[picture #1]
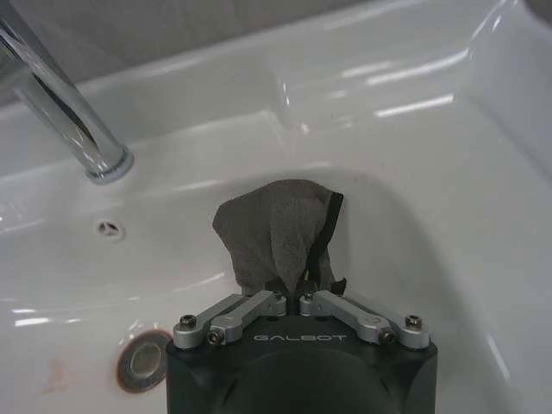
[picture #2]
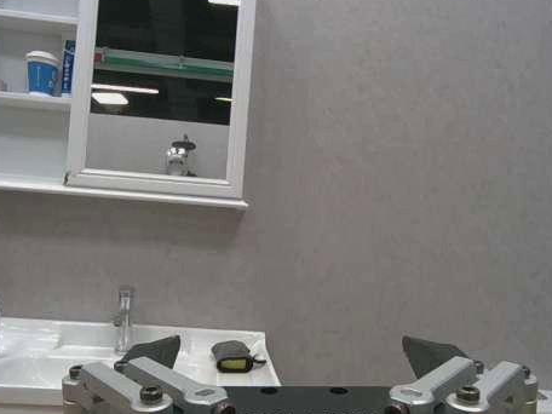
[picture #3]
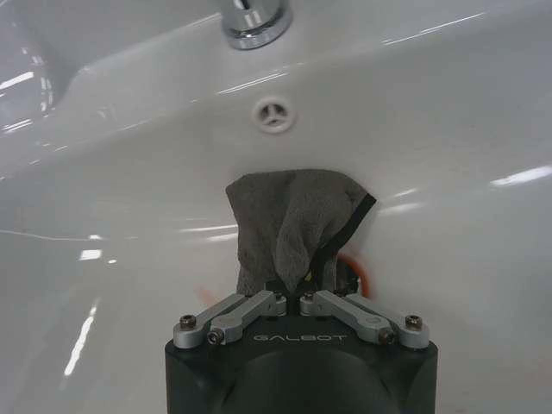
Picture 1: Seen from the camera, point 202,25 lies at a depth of 29 cm.
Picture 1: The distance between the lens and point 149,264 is 33 cm.
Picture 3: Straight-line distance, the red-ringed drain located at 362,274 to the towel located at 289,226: 8 cm.
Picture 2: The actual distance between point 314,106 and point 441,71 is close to 41 cm.
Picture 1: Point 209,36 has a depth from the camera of 29 cm.
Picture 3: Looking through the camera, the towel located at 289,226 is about 19 cm away.
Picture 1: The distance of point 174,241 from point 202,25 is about 19 cm.
